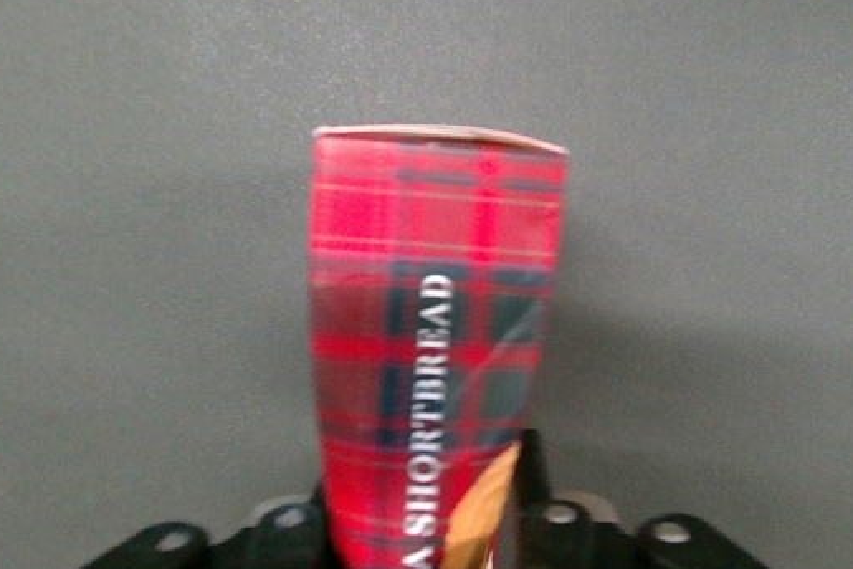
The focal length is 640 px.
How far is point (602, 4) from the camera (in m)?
0.198
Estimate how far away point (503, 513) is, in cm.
13.7
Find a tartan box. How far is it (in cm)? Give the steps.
Location: (433, 217)
Opposite edges: (314, 375), (530, 390)
Size in pixels = √((530 − 314)² + (390 − 375)²) = 217 px
Real size ≈ 3.9 cm
Depth = focal length × real size / size in pixels = 640 × 3.9 / 217 = 11.5 cm
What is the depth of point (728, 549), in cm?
10.3
